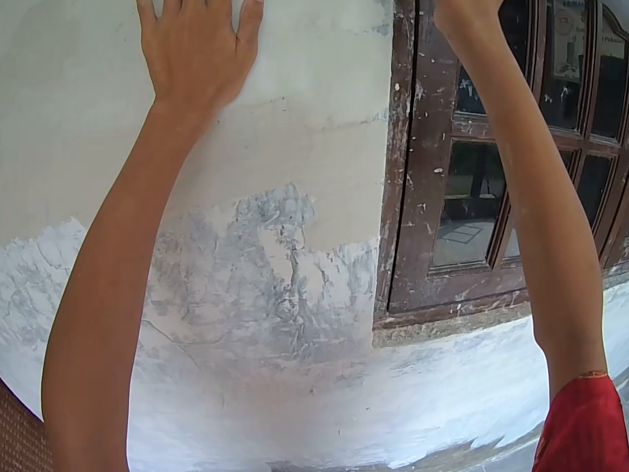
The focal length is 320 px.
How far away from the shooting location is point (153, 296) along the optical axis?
0.36 meters

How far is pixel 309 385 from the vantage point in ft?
1.59

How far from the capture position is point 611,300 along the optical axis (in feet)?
1.73

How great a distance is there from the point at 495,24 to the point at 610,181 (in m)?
0.51

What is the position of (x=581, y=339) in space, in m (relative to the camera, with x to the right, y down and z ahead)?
(0.189, 0.076, 0.162)

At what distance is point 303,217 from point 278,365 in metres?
0.25

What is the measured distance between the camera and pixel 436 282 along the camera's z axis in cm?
44.7

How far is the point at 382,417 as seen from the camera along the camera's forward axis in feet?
1.95

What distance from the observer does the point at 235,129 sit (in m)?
0.28

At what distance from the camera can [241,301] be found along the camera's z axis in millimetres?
380

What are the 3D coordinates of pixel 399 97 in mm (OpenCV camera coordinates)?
(88, -146, 308)

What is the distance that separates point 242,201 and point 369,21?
21.2 cm

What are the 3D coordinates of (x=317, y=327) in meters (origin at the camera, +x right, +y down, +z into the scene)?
(0.003, 0.122, 0.416)

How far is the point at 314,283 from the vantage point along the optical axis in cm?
37.9

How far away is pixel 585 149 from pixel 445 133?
10.94 inches

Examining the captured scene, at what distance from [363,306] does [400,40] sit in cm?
32.0

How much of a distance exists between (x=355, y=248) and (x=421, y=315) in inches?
7.95

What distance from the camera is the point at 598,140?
35.2 cm
